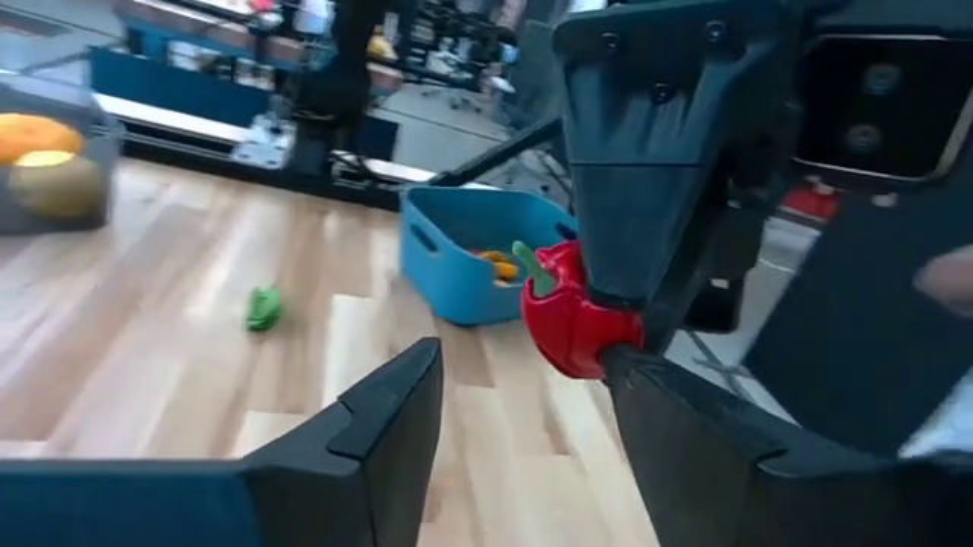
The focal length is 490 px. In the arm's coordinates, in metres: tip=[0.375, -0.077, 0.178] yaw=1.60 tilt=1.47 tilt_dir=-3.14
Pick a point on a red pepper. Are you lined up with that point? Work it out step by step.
Red pepper: pixel (575, 327)
Spot straight below the gripper: (535, 363)
Error right in the image ≈ 0.005 m
Error up in the image ≈ 0.000 m
Image right, in the arm's axes = (cos(yaw), sin(yaw)) = (cos(1.60), sin(1.60)) = (-0.029, 1.000)
Image up, in the arm's axes = (-sin(yaw), cos(yaw)) = (-1.000, -0.029)
Move = error right × image right + error up × image up = 0.005 × (-0.029, 1.000) + 0.000 × (-1.000, -0.029) = (0.000, 0.005) m
Target = tip + move = (0.375, -0.077) + (0.000, 0.005) = (0.375, -0.072) m
Length of the move = √(0.000² + 0.005²) = 0.005 m
Lined up (within 0.02 m)? 0.005 < 0.02, so yes
